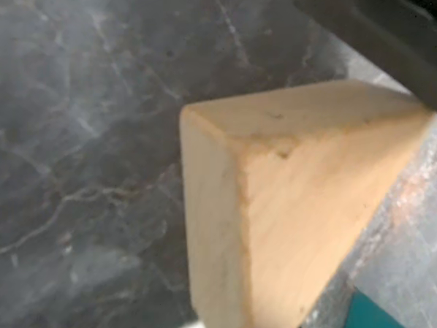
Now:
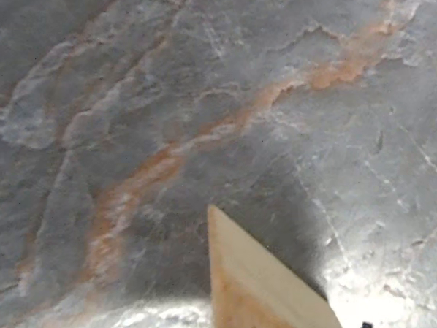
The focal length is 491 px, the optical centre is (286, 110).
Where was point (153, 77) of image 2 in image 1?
out of view
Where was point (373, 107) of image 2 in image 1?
out of view
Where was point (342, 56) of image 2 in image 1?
out of view
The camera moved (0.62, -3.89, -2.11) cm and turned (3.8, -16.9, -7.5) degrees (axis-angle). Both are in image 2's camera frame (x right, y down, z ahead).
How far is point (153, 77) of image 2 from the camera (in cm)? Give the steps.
Same point in image 1: out of view, so can't triangulate
Depth by eye ≈ 10.0 cm
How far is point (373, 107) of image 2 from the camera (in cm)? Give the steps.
Same point in image 1: out of view, so can't triangulate
Depth by eye ≈ 11.2 cm
